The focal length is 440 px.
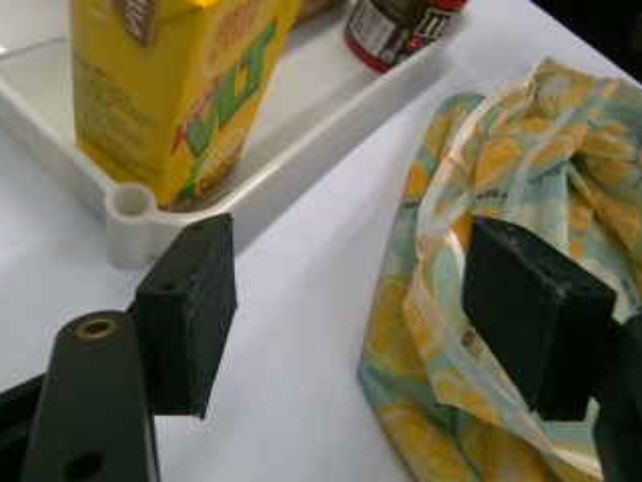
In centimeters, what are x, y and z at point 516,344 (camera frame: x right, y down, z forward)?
(3.8, 2.0, 8.7)

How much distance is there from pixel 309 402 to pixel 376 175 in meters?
0.138

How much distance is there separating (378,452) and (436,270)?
0.078 m

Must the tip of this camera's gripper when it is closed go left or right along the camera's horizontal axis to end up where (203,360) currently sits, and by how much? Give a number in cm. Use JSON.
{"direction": "left", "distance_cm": 2.8}

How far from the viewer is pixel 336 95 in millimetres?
281

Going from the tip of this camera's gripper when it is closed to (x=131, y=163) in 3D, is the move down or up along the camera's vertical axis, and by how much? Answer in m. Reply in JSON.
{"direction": "up", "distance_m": 0.028}

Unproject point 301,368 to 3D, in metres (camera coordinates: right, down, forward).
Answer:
(-0.008, 0.053, 0.182)

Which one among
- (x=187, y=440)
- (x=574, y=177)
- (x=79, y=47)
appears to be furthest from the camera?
(x=574, y=177)

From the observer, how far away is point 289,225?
216 millimetres

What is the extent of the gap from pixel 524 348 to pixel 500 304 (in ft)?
0.038

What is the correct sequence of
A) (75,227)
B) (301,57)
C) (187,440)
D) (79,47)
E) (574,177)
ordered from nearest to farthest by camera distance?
(79,47), (187,440), (75,227), (301,57), (574,177)

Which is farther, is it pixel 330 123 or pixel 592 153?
pixel 592 153

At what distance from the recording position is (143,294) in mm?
70

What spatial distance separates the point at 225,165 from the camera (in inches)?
7.91

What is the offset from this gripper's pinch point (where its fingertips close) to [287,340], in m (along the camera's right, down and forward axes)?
(-0.020, 0.040, 0.074)

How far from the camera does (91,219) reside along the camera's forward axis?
0.582 ft

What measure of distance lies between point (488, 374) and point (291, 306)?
0.277 feet

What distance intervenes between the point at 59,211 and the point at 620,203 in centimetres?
34.6

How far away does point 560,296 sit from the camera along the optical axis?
0.073 meters

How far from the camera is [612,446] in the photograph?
0.068 m

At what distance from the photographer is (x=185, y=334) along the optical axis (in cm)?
7.1

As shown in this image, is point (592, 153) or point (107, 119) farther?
point (592, 153)

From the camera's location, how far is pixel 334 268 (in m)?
0.214

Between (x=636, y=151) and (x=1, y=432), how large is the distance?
374mm

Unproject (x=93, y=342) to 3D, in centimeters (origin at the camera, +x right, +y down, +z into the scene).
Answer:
(-3.4, 1.5, 6.4)

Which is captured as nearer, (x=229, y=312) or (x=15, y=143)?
(x=229, y=312)

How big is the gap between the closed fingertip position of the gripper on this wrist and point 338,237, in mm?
113
